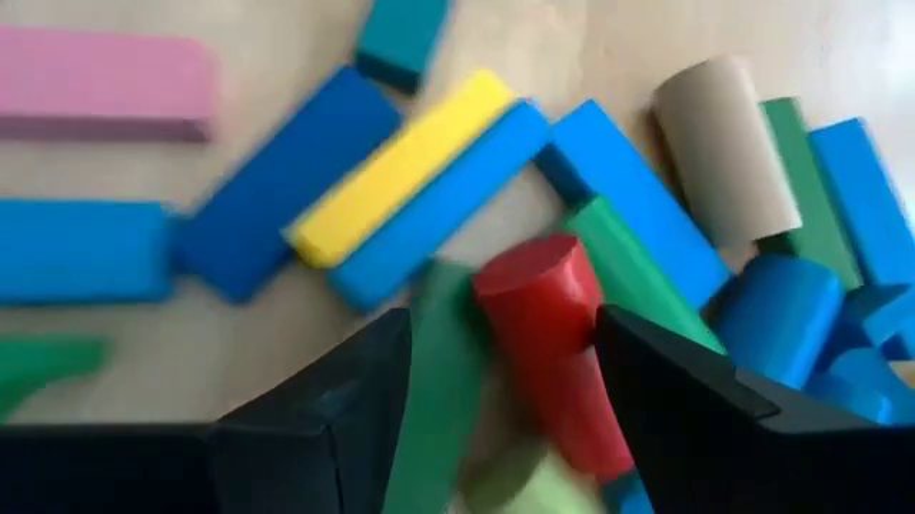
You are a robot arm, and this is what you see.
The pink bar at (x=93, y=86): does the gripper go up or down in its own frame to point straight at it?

Up

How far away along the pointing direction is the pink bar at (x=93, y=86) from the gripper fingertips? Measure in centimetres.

3.2 cm

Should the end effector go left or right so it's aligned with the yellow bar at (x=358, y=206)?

Left

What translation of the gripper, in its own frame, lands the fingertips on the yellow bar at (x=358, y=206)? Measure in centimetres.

3.6 cm left, 2.6 cm up and 2.2 cm forward

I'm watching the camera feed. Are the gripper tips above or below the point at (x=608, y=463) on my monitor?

Above

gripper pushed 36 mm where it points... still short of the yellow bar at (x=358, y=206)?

Nope

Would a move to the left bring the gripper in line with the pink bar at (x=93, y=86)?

Yep

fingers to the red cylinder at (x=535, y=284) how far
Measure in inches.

0.6 in

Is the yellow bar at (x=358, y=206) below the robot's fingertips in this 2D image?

Nope

